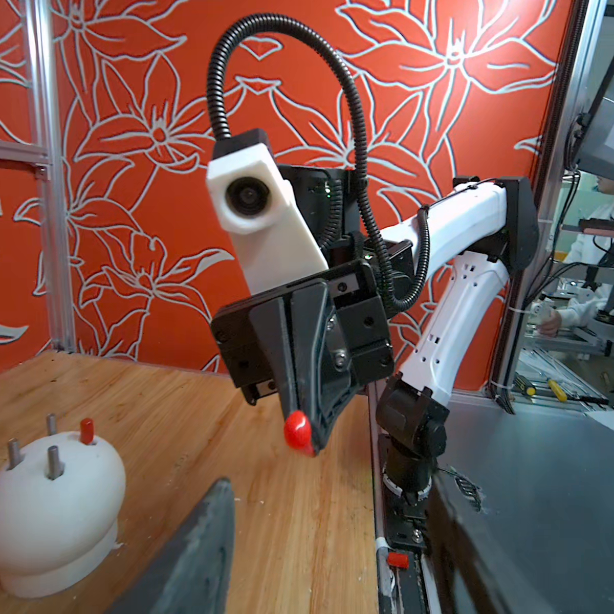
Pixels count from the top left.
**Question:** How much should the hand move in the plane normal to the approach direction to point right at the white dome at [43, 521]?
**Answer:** 253 mm left, 216 mm down

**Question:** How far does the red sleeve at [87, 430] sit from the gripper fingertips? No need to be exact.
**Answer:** about 364 mm

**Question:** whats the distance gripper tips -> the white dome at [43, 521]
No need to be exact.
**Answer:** about 356 mm

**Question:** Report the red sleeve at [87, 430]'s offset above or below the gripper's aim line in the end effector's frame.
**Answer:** 185 mm down

